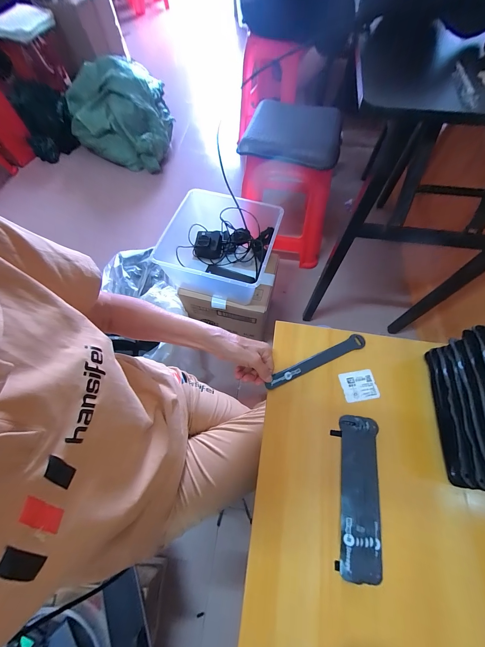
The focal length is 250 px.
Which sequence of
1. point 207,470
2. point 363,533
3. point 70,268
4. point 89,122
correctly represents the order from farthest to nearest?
point 89,122 → point 207,470 → point 363,533 → point 70,268

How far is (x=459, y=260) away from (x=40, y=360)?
1.215 meters

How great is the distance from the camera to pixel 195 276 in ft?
2.487

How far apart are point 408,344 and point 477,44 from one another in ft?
1.952

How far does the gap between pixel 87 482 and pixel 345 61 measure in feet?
5.535

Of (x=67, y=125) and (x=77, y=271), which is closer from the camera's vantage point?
(x=77, y=271)

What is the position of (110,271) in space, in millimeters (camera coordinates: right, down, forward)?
(-477, -189, 890)

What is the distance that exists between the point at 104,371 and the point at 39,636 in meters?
0.668

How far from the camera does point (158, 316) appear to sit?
15.32 inches

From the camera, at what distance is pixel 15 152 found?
1513 millimetres

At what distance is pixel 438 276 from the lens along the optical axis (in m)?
0.954

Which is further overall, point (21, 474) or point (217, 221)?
point (217, 221)

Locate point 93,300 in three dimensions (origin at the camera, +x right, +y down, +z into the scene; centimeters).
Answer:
(-19.2, -3.0, 31.7)

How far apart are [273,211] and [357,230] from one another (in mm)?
251

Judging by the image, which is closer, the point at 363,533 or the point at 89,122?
the point at 363,533

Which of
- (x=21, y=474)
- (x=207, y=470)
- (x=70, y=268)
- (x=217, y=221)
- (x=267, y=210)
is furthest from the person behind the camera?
(x=217, y=221)

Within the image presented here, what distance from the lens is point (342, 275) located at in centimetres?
106.2

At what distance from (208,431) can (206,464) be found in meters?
0.059

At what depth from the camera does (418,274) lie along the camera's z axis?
38.54 inches

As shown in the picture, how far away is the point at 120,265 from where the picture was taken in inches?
35.23

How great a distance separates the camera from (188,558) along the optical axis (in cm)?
71.3

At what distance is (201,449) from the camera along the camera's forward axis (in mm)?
448

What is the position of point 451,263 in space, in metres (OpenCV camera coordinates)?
(0.774, -0.221, 0.910)
